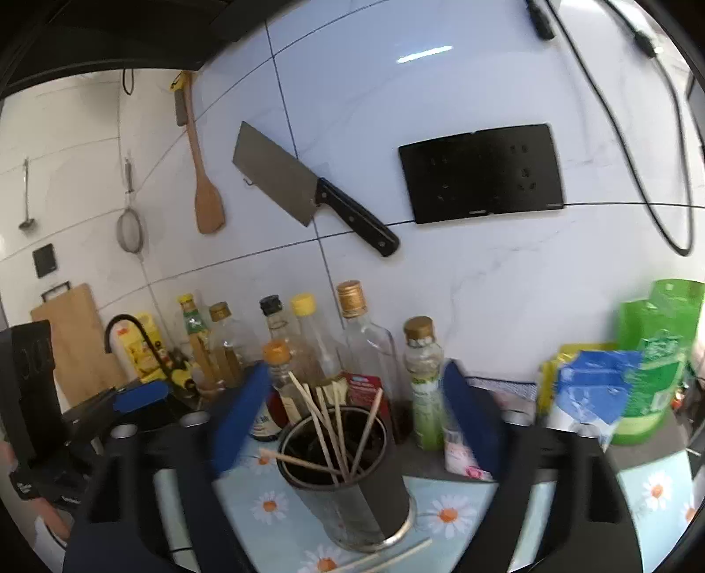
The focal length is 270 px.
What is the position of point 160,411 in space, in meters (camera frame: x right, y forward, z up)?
(-0.647, 0.682, -0.401)

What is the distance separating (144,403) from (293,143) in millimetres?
352

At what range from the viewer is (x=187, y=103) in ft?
1.20

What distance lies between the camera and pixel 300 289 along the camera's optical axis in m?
0.42

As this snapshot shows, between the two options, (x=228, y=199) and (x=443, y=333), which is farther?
(x=228, y=199)

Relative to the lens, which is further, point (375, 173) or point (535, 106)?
point (375, 173)

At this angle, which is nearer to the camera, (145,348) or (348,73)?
(348,73)

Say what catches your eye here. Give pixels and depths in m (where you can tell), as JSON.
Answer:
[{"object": "holder", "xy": [353, 485], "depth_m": 0.166}, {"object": "cutting board", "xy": [75, 340]}]

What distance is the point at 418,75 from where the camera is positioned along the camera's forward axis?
221 mm

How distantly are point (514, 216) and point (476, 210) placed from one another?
0.143ft

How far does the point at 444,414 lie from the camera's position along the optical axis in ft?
0.98

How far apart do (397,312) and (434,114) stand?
0.25 m

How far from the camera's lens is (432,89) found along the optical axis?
0.730 feet

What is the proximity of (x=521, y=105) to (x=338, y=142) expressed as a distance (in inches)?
8.70

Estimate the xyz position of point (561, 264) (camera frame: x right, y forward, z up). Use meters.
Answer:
(0.229, 0.232, 0.031)

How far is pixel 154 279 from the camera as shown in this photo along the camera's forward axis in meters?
0.72

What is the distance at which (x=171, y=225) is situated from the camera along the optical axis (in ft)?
1.80

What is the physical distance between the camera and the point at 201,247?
508 millimetres
